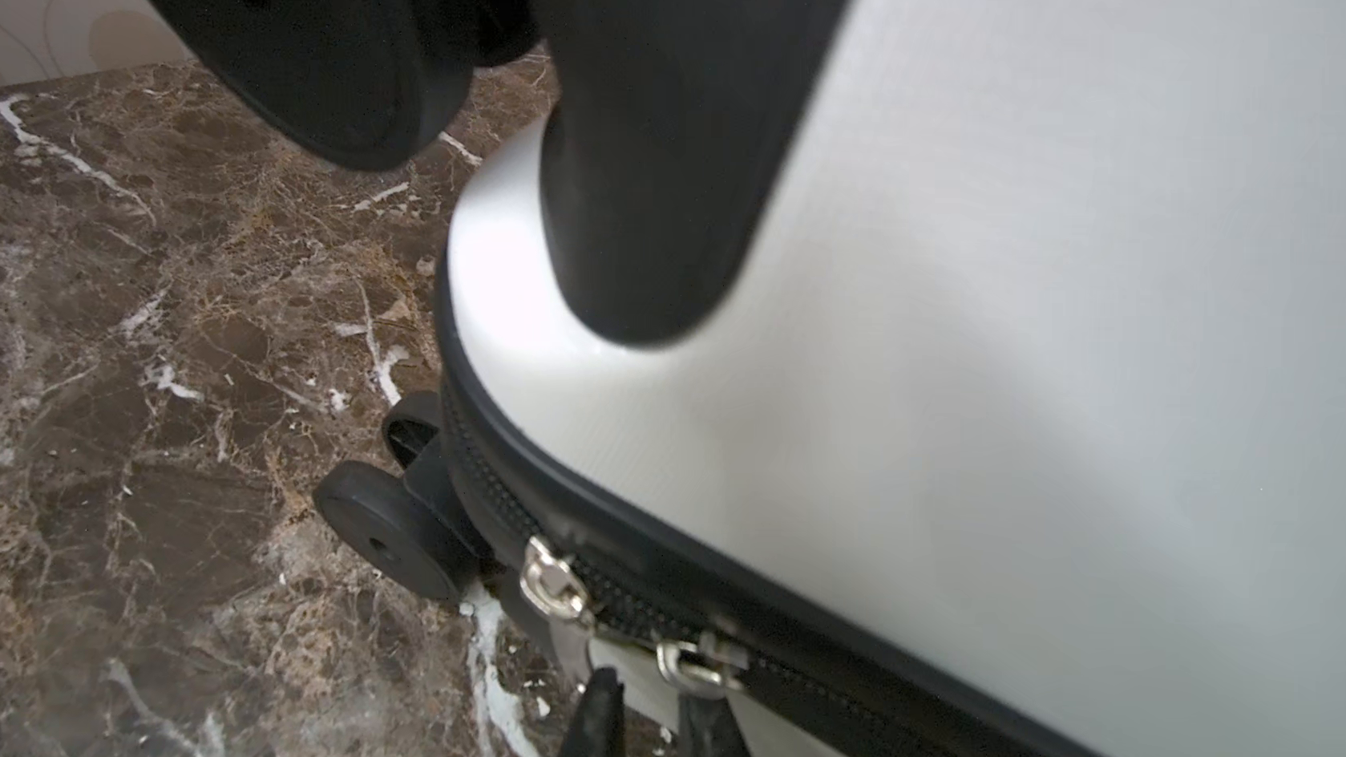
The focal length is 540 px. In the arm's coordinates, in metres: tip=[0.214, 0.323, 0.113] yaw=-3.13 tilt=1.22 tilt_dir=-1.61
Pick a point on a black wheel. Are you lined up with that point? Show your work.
Black wheel: pixel (366, 504)
Where the gripper would land if lowered straight down: (653, 690)
Gap right in the image ≈ -0.083 m
Gap up in the image ≈ 0.061 m
Image right, in the arm's axes = (cos(yaw), sin(yaw)) = (cos(-3.13), sin(-3.13)) = (-1.000, -0.012)
Image up, in the arm's axes = (-sin(yaw), cos(yaw)) = (0.012, -1.000)
Move = gap right * image right + gap up * image up = -0.083 * (-1.000, -0.012) + 0.061 * (0.012, -1.000) = (0.084, -0.060) m
Goal = tip + move = (0.214, 0.323) + (0.084, -0.060) = (0.298, 0.263) m
Distance to move = sqrt(0.084^2 + (-0.060)^2) = 0.103 m
Lined up (within 0.02 m)? 0.103 >= 0.02, so no
